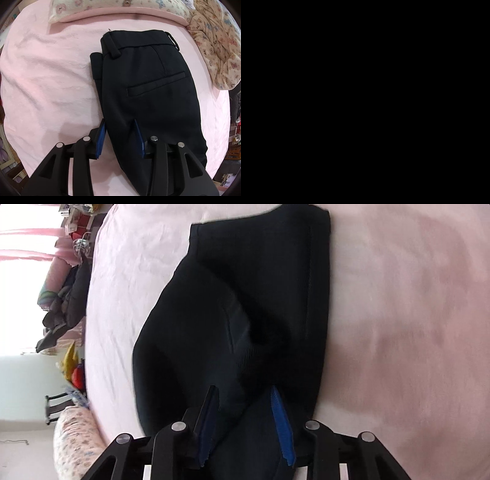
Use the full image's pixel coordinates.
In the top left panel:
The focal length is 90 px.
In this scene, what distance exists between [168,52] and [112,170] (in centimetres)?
25.5

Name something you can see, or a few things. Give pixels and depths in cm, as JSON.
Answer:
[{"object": "pink bed", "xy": [45, 83], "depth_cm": 13.5}, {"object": "black pants", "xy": [151, 90], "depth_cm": 12.6}]

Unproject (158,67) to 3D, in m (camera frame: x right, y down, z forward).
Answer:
(0.061, -0.049, 0.131)

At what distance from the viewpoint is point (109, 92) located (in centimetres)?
12.1

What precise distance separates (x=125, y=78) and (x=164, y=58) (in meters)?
0.081

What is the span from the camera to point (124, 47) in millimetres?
126

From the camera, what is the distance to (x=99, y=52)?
169mm

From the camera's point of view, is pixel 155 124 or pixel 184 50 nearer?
pixel 155 124

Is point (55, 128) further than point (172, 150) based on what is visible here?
Yes

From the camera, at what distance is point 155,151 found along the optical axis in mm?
61

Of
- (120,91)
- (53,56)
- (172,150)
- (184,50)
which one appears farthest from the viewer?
(184,50)

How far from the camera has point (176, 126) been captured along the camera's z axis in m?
0.138

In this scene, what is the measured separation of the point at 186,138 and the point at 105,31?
30.0 centimetres

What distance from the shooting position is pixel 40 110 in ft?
0.420

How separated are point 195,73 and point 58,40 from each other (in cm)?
43.9

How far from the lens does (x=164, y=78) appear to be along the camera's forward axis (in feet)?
0.426

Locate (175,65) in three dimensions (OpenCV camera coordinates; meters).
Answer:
(0.101, -0.060, 0.136)

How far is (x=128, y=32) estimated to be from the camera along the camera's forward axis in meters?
0.139
